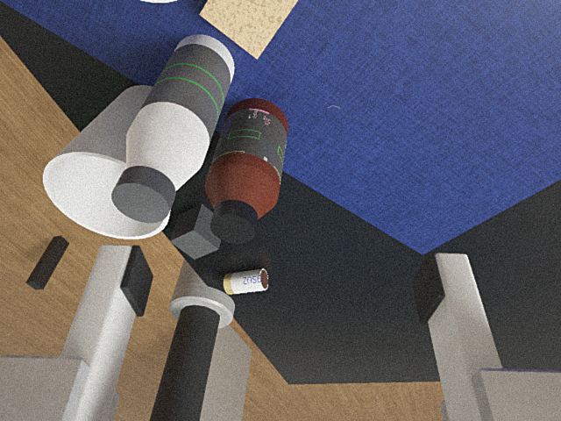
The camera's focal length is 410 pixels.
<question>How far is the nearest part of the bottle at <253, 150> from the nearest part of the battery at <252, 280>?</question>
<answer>Roughly 179 mm</answer>
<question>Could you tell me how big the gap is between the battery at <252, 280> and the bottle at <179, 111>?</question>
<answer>Roughly 239 mm</answer>
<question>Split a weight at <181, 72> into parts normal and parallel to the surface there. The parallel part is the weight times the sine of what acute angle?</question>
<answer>Roughly 90°</answer>
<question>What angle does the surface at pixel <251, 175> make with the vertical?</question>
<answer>Roughly 31°</answer>
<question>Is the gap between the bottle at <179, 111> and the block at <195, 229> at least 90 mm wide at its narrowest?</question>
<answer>Yes</answer>
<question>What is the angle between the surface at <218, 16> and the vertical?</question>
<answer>Roughly 68°</answer>
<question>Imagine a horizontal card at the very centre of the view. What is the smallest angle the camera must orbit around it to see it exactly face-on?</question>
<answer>Roughly 48°</answer>
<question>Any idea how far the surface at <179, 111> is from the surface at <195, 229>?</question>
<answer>Roughly 191 mm</answer>
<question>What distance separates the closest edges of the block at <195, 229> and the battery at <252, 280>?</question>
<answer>Roughly 72 mm</answer>
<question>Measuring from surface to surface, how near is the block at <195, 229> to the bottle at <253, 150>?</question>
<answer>Roughly 95 mm</answer>
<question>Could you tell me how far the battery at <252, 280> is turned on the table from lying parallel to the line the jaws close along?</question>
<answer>Roughly 21°</answer>
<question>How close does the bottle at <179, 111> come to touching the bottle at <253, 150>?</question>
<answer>Roughly 16 mm</answer>
